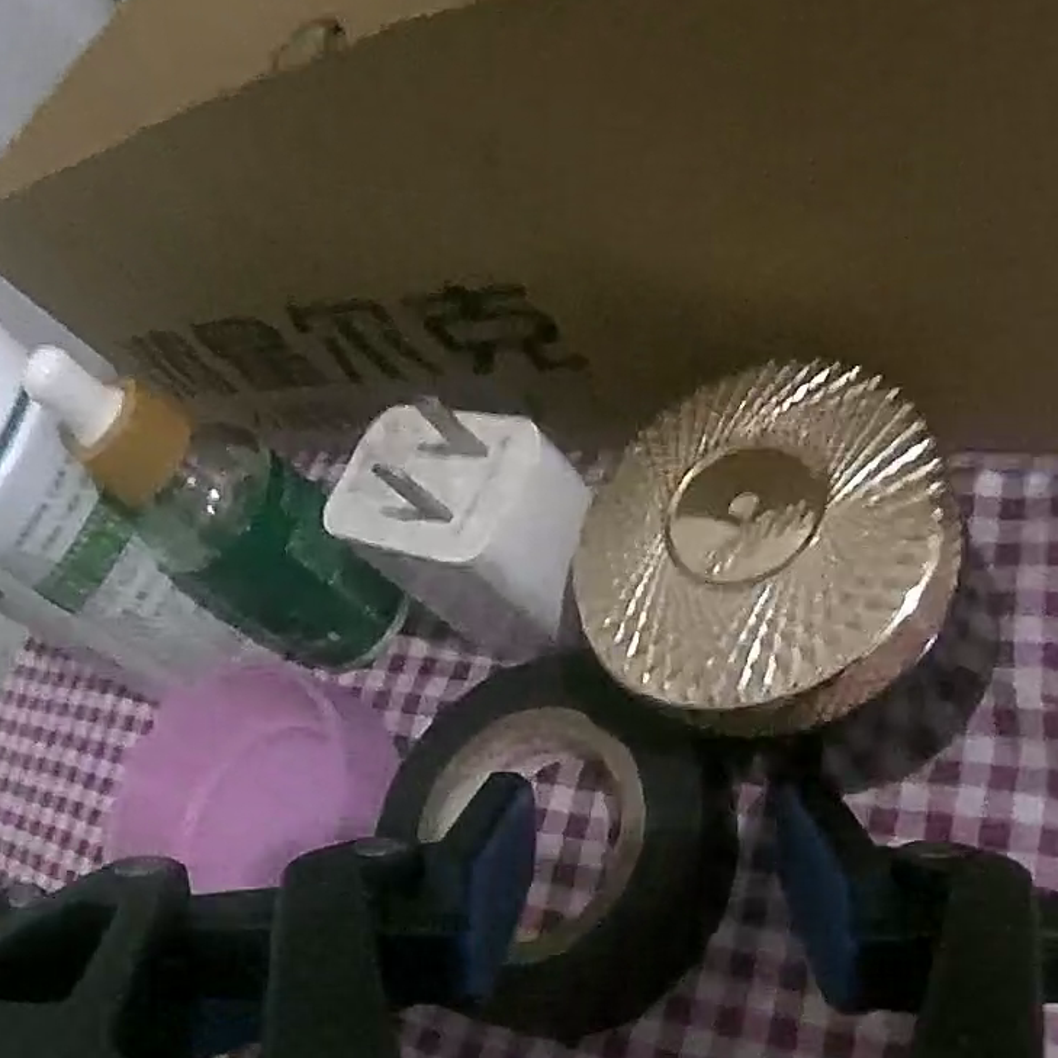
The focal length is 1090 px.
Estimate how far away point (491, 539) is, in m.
0.170
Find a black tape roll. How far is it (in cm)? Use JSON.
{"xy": [600, 970], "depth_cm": 13.7}
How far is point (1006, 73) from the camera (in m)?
0.105
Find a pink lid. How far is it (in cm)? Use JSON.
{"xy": [260, 767], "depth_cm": 21.1}
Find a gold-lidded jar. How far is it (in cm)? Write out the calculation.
Pixel: (768, 550)
Edges: (599, 656), (940, 451)
Span in the image = sqrt((940 - 599)^2 + (656 - 451)^2) = 398 px
Real span ≈ 5.2 cm
Distance from the camera = focal length * real span / span in the image = 1090 * 5.2 / 398 = 14.2 cm
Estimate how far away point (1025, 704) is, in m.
0.150
